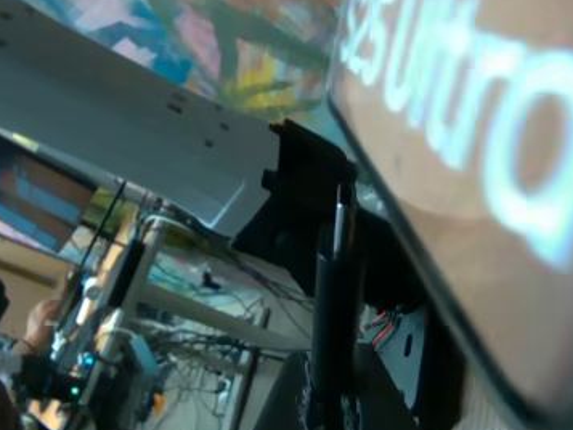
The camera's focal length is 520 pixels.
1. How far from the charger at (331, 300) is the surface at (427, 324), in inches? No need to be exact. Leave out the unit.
12
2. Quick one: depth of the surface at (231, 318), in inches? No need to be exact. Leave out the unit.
67
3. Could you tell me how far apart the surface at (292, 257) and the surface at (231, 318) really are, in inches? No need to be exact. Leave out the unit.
57
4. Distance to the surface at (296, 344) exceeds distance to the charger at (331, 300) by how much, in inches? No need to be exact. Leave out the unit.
68
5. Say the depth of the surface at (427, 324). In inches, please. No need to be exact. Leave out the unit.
14
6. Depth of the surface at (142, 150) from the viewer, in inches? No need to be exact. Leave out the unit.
11
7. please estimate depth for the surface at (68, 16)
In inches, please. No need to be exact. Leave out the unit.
48
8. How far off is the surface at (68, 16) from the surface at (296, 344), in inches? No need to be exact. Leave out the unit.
47
